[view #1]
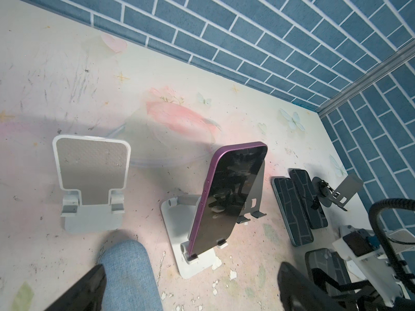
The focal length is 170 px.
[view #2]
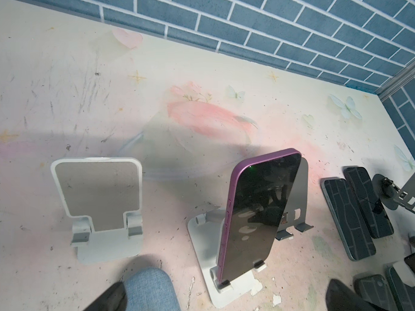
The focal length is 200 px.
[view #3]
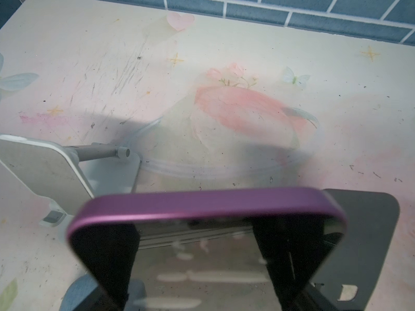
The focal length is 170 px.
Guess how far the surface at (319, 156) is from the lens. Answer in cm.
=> about 23.8 cm
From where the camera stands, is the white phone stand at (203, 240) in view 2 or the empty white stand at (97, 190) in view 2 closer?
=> the empty white stand
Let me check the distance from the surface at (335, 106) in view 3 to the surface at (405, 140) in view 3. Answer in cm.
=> about 9.8 cm
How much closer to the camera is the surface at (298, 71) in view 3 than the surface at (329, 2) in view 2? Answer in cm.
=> 15.8 cm
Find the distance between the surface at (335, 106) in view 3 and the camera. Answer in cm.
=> about 27.3 cm
